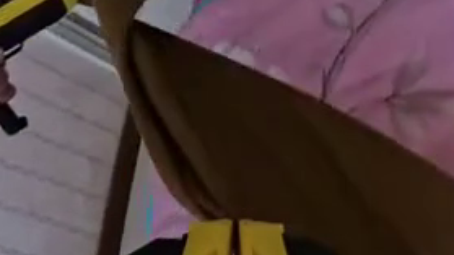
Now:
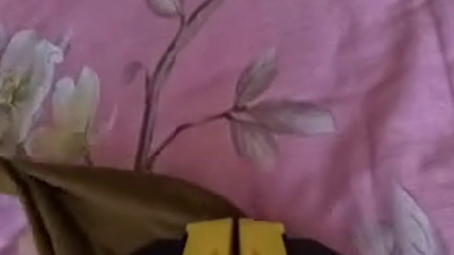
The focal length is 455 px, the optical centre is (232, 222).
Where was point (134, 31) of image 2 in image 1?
[312, 40]
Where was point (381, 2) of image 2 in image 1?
out of view
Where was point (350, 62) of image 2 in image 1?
out of view
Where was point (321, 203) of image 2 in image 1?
out of view
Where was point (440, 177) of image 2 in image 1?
out of view
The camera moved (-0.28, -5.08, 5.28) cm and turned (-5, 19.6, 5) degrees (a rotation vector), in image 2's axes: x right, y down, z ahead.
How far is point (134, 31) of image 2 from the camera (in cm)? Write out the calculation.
Match in image 1: (312, 40)
Lens distortion: too large to triangulate
Estimated depth ≈ 27.1 cm
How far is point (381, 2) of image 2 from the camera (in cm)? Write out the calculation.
Match in image 1: out of view, so can't triangulate
Estimated depth ≈ 20.9 cm
